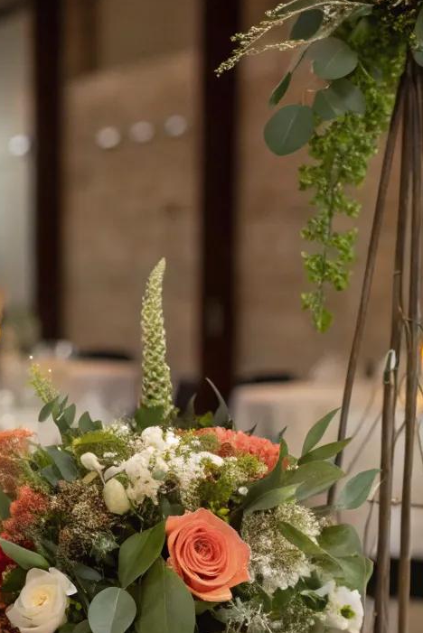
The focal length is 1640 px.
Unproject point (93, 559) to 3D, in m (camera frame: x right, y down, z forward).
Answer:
(-0.09, 0.19, 1.29)

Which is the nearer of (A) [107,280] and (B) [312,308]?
(B) [312,308]

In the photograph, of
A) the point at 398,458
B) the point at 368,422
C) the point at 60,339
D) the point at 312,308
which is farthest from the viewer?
the point at 60,339

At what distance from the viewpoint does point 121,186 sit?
47.1ft

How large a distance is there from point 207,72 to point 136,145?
5.85 feet

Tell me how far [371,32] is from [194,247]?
11.5 m

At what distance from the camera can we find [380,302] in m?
10.7

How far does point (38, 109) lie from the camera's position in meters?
15.6

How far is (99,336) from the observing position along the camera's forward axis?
14.8 m

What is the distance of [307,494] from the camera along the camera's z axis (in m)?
1.35

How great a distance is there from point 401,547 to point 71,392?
26.3 feet

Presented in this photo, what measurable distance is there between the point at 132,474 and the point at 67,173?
14.4 m

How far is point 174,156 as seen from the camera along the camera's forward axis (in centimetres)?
1336

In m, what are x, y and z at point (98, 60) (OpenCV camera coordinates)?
(-1.04, -2.36, 15.34)

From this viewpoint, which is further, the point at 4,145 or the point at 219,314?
the point at 4,145

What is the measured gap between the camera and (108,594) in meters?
1.22

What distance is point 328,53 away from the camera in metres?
1.38

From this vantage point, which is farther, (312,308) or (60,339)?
(60,339)

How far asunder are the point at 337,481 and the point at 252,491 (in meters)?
0.09

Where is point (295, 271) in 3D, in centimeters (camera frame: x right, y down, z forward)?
(59, -32, 1161)

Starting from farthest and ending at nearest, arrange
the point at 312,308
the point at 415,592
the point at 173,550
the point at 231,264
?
the point at 231,264 > the point at 415,592 > the point at 312,308 > the point at 173,550

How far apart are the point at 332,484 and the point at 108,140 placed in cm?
1338

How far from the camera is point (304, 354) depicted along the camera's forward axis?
38.4 ft
